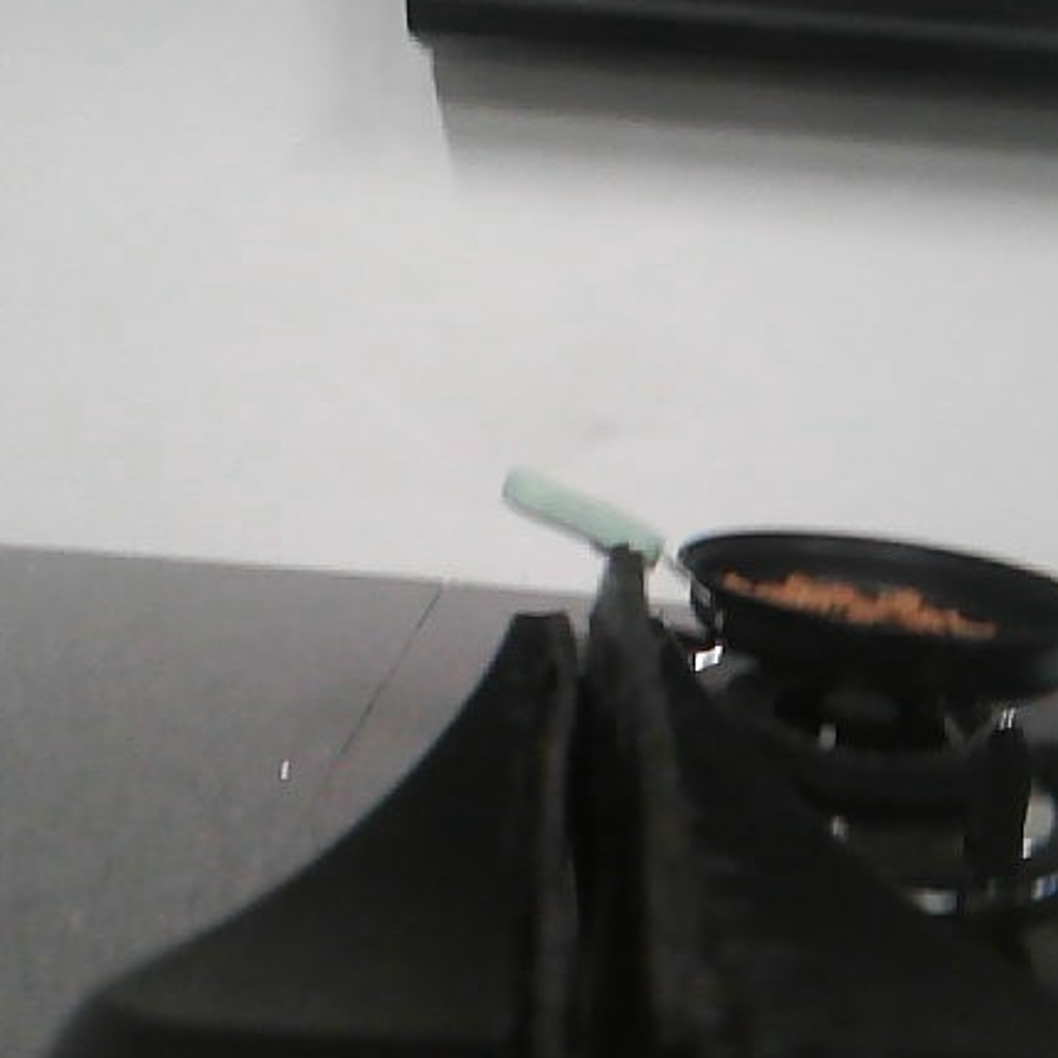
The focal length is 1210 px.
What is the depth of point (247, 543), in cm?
76.5
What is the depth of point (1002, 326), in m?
0.73
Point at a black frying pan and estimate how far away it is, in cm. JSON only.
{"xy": [972, 585], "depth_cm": 53.0}
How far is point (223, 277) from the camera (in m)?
0.74
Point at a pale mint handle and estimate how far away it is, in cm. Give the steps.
Position in the image: (533, 494)
Opposite edges: (504, 481), (661, 553)
Size in the image = sqrt((661 - 504)^2 + (553 - 481)^2) = 173 px
Real size ≈ 6.3 cm
Distance from the camera = focal length * real size / size in the image = 1210 * 6.3 / 173 = 44.1 cm
